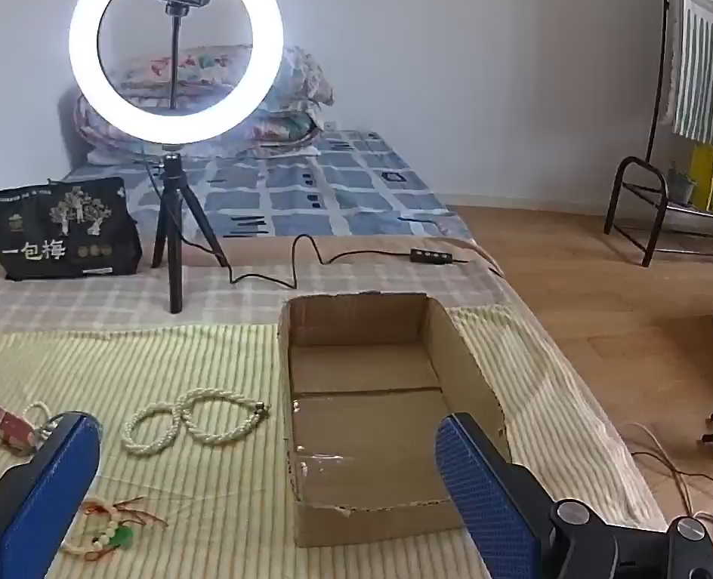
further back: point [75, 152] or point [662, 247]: point [662, 247]
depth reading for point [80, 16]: 40 cm
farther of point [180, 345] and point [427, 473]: point [180, 345]
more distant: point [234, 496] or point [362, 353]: point [362, 353]
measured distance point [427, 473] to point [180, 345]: 31 cm
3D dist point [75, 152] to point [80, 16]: 96 cm
